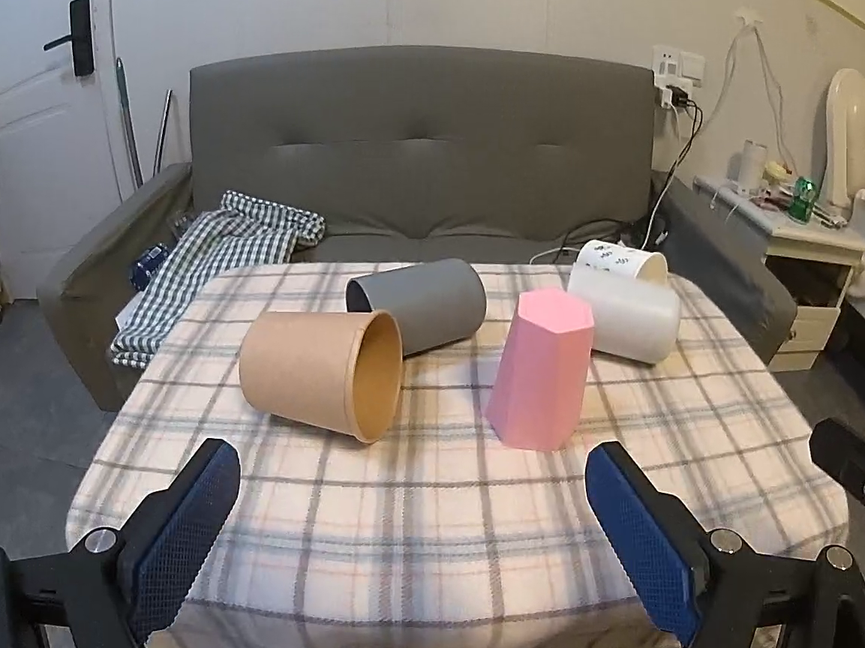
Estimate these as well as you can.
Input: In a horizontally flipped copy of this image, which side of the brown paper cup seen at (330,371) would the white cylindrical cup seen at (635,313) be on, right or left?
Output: left
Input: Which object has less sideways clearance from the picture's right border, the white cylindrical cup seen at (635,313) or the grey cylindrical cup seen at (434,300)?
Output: the white cylindrical cup
